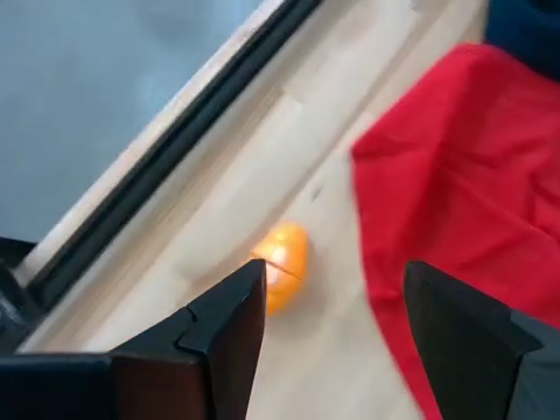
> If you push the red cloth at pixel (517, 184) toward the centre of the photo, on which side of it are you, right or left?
right
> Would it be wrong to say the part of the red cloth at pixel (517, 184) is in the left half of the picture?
yes
